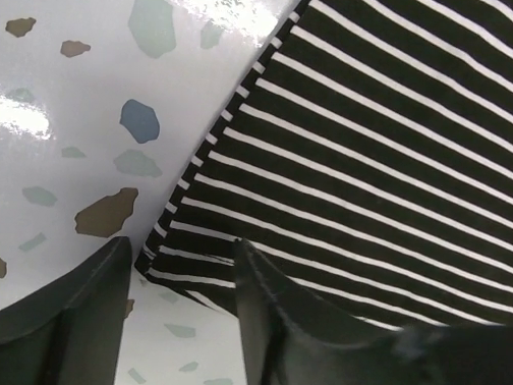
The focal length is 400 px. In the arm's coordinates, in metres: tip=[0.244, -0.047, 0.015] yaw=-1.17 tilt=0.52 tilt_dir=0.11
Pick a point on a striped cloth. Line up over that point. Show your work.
Striped cloth: at (362, 155)
Spot straight below the gripper: (179, 238)
Gap right in the image ≈ 0.072 m
Gap up in the image ≈ 0.030 m
Image right, in the arm's axes = (cos(yaw), sin(yaw)) = (cos(-1.17), sin(-1.17)) = (0.390, -0.921)
Image up, in the arm's axes = (-sin(yaw), cos(yaw)) = (0.921, 0.390)
Move = gap right × image right + gap up × image up = 0.072 × (0.390, -0.921) + 0.030 × (0.921, 0.390) = (0.056, -0.055) m
Goal = tip + move = (0.244, -0.047) + (0.056, -0.055) = (0.300, -0.102) m
Distance to move = √(0.056² + (-0.055)²) = 0.078 m
Lined up before moving (within 0.02 m)? 0.078 ≥ 0.02, so no
